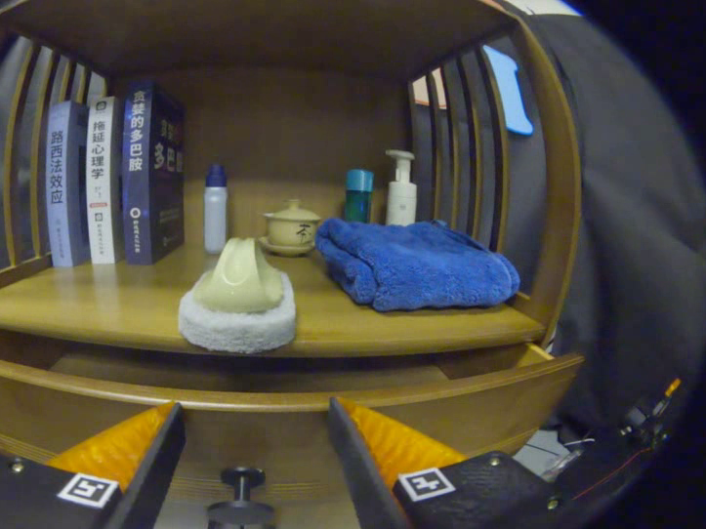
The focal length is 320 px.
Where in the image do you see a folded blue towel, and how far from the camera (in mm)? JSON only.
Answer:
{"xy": [416, 264], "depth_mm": 263}

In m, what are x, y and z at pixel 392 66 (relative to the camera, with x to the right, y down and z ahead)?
(0.100, -0.386, 0.450)

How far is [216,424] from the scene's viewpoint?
0.391 ft

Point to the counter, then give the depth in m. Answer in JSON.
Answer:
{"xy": [113, 307], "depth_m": 0.193}

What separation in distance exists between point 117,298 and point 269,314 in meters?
0.152

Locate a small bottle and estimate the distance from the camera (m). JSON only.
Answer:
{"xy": [215, 208], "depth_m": 0.392}

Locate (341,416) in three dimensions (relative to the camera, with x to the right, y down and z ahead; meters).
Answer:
(-0.001, 0.071, 0.120)

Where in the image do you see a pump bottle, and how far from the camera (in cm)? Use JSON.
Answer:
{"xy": [401, 187], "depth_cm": 47.9}

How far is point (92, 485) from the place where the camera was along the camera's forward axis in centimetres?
4.1

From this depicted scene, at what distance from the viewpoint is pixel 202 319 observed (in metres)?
0.158

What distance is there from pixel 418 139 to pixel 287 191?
258 millimetres

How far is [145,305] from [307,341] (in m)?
0.132

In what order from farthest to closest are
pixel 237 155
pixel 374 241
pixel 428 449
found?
pixel 237 155
pixel 374 241
pixel 428 449

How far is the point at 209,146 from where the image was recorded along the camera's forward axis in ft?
1.490

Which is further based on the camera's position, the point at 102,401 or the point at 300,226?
the point at 300,226

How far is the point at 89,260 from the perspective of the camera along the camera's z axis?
0.309 meters

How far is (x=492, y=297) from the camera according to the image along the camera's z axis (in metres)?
0.284

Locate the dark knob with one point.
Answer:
[243, 481]

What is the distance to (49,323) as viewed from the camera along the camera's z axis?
0.144 metres

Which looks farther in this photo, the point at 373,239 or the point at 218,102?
the point at 218,102

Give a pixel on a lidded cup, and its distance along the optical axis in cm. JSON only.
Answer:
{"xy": [292, 226], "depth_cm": 41.5}

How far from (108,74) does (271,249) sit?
46.6 centimetres

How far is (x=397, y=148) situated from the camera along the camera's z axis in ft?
1.803
